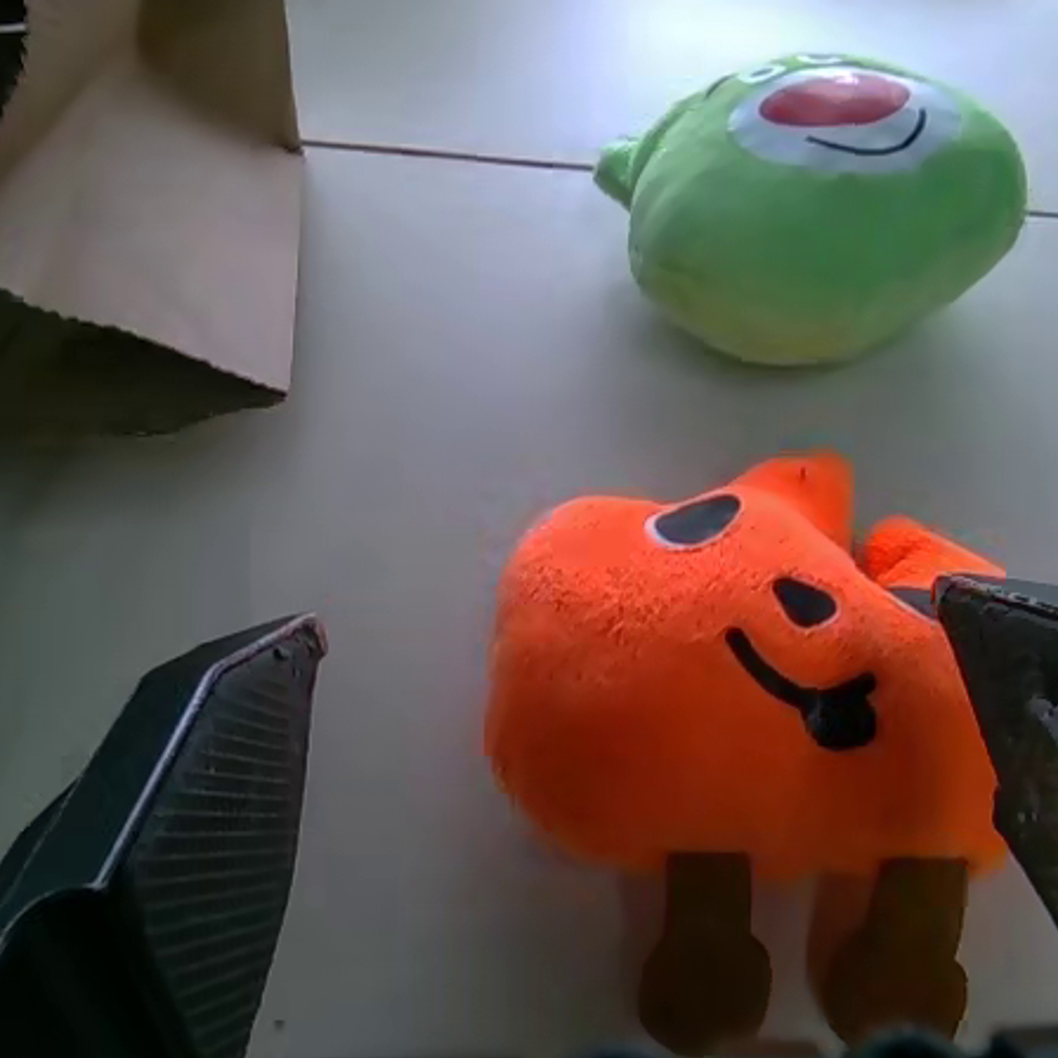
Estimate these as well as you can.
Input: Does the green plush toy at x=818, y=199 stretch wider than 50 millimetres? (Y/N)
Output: Y.
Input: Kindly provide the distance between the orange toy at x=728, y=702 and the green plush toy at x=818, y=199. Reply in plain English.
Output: The distance is about 112 millimetres.
